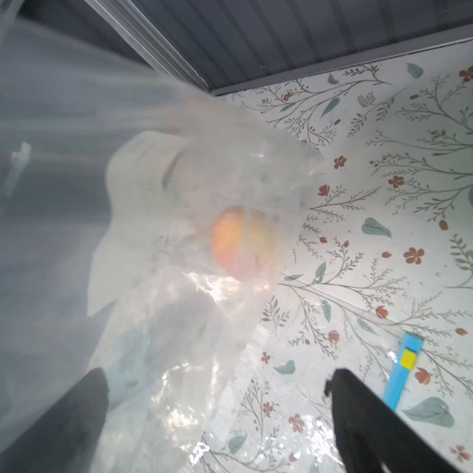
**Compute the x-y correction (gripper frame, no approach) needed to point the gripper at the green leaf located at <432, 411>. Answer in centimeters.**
In the gripper's own frame, pointing the fingers straight at the green leaf located at <432, 411> calls for a shift of 17.2 centimeters right and 13.2 centimeters down.

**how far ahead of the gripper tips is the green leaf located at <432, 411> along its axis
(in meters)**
Around 0.072 meters to go.

